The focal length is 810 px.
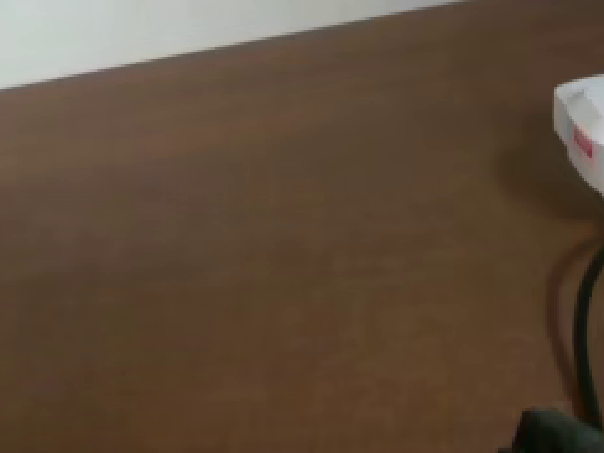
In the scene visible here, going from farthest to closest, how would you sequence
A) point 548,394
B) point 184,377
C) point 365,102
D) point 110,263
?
point 365,102, point 110,263, point 184,377, point 548,394

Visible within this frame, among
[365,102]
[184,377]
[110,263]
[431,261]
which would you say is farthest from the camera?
[365,102]

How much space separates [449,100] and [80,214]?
0.748 feet

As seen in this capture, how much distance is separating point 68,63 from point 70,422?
359 millimetres

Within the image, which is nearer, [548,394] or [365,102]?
[548,394]

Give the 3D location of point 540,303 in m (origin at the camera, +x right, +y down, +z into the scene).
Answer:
(0.094, 0.030, 0.358)

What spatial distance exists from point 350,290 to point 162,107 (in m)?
0.23

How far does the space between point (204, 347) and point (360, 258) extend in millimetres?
87

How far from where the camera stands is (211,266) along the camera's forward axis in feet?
1.31

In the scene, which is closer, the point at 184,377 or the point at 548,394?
the point at 548,394

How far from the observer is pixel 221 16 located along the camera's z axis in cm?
59.9

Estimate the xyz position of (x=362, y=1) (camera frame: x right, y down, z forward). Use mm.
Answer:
(44, -168, 607)

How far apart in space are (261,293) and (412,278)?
67mm

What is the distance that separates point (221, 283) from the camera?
388 millimetres

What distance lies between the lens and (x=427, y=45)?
564 mm

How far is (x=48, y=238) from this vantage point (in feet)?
1.42

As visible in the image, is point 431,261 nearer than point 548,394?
No

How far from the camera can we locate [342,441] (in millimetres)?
309

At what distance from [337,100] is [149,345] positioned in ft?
0.74

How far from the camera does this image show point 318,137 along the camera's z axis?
48.8 cm

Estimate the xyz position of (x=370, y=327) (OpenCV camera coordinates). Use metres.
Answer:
(0.026, 0.042, 0.355)

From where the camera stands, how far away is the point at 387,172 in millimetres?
450

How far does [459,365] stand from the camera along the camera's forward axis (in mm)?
335
